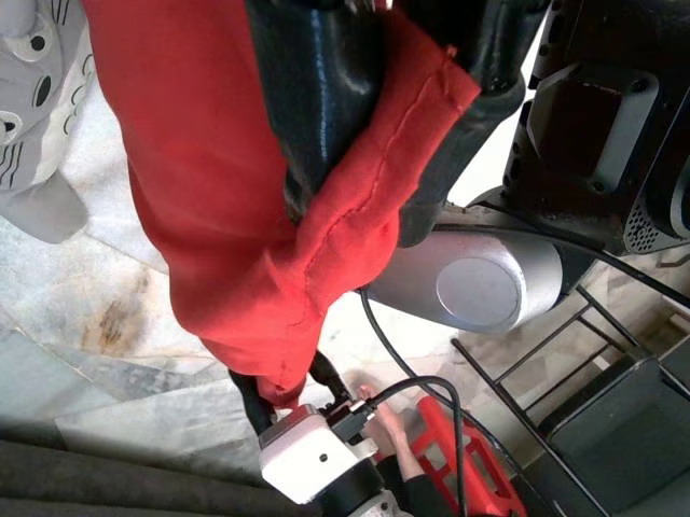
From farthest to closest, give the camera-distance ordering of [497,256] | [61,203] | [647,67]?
1. [61,203]
2. [497,256]
3. [647,67]

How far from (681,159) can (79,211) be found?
91.8cm

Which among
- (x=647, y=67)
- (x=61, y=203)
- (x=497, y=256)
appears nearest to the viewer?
(x=647, y=67)

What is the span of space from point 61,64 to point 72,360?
727 mm

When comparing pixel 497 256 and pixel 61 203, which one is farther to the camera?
pixel 61 203

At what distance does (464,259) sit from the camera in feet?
0.943

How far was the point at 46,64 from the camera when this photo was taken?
21.20 inches

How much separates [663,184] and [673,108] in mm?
33

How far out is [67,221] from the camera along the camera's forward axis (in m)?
0.818

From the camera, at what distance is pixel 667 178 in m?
0.198

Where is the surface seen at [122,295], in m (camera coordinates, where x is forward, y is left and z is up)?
(0.995, 0.506, -0.095)

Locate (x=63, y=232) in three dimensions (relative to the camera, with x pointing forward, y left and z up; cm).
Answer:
(82.3, 53.1, 4.2)

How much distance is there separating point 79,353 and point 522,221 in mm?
1062

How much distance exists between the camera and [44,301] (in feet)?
3.013

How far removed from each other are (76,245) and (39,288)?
0.121m

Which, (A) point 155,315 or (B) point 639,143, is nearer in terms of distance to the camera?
(B) point 639,143

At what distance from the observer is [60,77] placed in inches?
22.56

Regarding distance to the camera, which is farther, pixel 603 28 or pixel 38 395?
pixel 38 395

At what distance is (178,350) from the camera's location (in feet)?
3.778

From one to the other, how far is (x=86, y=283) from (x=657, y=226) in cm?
101.9

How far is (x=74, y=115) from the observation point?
68.4 cm

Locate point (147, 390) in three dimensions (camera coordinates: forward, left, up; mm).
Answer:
(1174, 531, -367)

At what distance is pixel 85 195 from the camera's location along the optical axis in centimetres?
84.7
